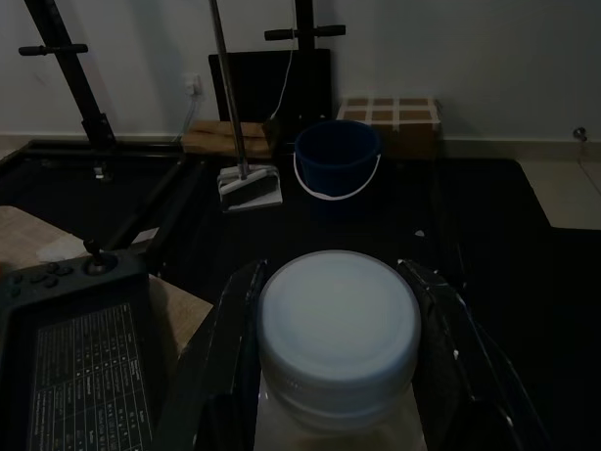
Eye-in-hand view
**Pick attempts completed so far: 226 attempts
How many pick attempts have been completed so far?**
226 attempts

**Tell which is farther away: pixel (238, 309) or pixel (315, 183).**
pixel (315, 183)

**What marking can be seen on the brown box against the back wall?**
Pale crisscrossing strips

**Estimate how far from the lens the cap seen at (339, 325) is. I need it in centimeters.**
7.8

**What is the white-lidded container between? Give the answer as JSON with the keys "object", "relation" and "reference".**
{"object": "white-lidded container", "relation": "between", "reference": "black gripper fingers"}

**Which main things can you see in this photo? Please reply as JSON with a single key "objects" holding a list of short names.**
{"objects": ["container with a white lid", "black gripper fingers", "blue bucket", "long-handled dustpan", "brown box", "black metal frame", "control panel with a joystick", "wall socket"]}

